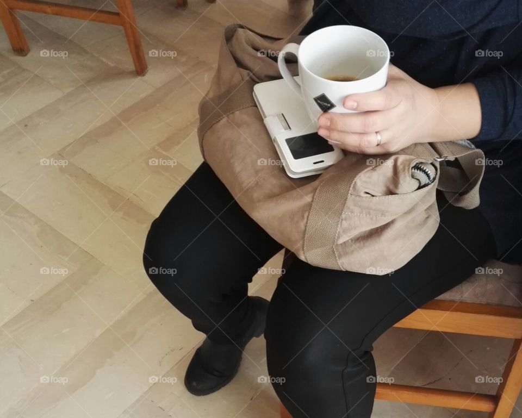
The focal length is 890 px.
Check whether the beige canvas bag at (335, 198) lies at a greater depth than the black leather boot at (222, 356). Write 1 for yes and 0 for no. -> 0
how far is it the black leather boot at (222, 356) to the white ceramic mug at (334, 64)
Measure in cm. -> 54.8 cm
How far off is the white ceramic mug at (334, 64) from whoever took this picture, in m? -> 1.037 m
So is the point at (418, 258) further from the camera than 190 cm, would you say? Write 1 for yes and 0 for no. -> 0
